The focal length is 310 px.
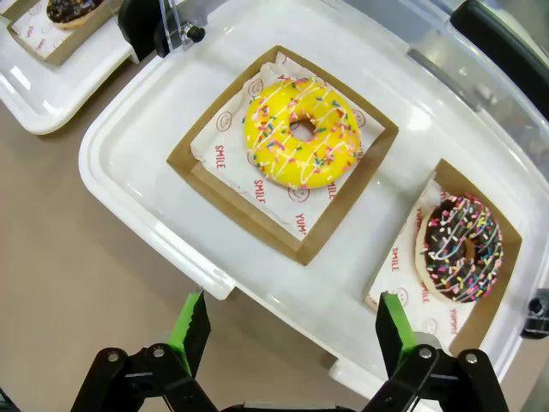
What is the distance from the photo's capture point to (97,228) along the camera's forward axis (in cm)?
23.8

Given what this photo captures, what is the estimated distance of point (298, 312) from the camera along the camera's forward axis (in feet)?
0.761

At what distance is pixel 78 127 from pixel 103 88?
1.78 inches

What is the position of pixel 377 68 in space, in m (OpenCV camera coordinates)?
(0.105, -0.148, 0.282)

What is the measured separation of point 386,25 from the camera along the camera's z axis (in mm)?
280

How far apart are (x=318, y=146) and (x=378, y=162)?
5.1 cm

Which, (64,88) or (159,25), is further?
(64,88)

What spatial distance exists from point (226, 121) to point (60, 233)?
7.07 inches

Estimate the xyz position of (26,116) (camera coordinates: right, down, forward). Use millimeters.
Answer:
(-242, -94, 222)

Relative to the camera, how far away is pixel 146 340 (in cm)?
22.8

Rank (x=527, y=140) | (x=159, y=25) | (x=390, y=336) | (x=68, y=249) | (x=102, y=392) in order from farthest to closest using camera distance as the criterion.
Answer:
(x=527, y=140) → (x=68, y=249) → (x=159, y=25) → (x=390, y=336) → (x=102, y=392)

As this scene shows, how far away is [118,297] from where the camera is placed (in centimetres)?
23.1

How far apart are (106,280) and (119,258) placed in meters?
0.022

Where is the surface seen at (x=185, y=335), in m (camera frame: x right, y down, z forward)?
(-0.033, 0.045, 0.107)

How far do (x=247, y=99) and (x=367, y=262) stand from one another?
168 mm

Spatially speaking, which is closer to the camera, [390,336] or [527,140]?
[390,336]

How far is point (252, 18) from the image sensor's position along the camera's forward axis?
271 millimetres

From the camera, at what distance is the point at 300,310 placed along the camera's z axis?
0.233 meters

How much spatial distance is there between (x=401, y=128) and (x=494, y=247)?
0.467ft

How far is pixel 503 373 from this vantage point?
226 millimetres

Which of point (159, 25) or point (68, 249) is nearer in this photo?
point (159, 25)

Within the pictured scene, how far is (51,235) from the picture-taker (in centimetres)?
23.2

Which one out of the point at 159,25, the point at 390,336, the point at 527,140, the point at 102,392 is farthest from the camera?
the point at 527,140
